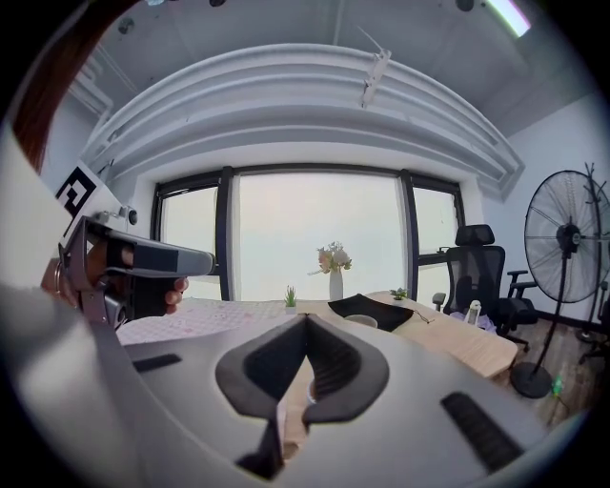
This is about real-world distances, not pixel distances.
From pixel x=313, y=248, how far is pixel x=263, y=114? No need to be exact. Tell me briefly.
Close to 1.1 m.
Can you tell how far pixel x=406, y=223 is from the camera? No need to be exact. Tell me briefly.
1.2 m from the camera.
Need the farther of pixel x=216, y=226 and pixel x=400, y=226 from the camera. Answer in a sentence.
It would be pixel x=400, y=226.
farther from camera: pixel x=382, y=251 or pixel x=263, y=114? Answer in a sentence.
Pixel x=382, y=251 is the farther one.
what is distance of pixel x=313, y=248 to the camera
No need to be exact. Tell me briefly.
Around 1.2 m.
